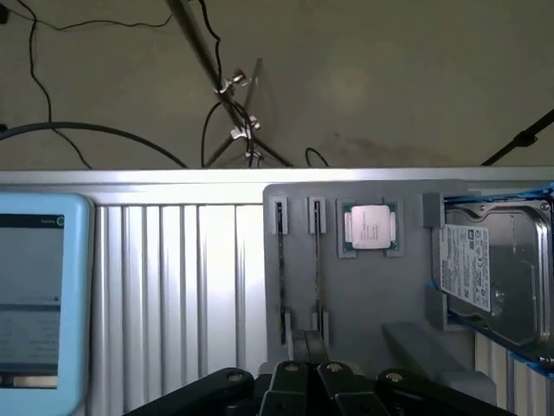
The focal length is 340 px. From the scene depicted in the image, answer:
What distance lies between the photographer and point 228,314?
354 mm

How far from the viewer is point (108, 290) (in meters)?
0.35

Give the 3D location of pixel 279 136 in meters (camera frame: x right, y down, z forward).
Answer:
(0.010, -0.265, 1.198)

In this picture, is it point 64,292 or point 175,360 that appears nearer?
point 64,292

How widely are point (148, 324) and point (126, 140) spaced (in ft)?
3.34

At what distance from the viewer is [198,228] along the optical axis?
356mm

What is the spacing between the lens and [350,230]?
1.088ft

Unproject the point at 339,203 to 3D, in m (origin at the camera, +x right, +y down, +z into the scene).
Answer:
(0.062, -0.009, 0.334)

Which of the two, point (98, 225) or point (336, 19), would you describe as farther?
point (336, 19)

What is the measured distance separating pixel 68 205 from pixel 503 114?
4.517 feet

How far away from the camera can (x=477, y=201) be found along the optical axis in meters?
0.27

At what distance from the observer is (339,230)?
0.33 m

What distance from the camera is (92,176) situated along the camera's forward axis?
354 millimetres

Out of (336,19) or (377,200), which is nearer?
(377,200)

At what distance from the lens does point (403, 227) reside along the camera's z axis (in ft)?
1.09

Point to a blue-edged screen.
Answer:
(35,295)

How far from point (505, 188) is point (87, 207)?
42.2cm

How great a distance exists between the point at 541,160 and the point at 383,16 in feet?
2.45

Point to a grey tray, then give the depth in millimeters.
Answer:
(364, 295), 343 millimeters
